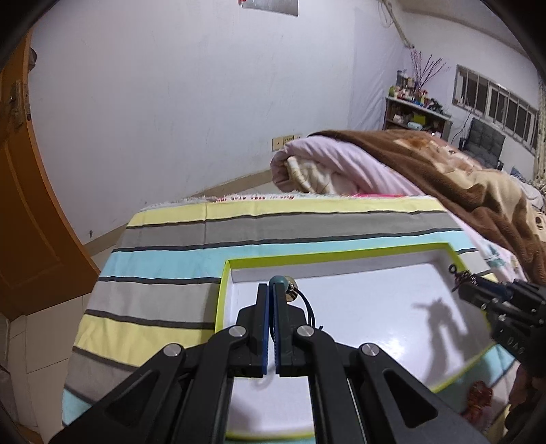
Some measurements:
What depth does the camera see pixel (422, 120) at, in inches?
60.9 inches
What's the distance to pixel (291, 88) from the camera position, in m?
1.088 meters
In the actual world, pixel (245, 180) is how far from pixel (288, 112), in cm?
52.7 centimeters
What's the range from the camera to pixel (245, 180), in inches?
51.2 inches
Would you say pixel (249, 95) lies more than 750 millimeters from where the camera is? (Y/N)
Y
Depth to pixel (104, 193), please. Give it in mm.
821 millimeters
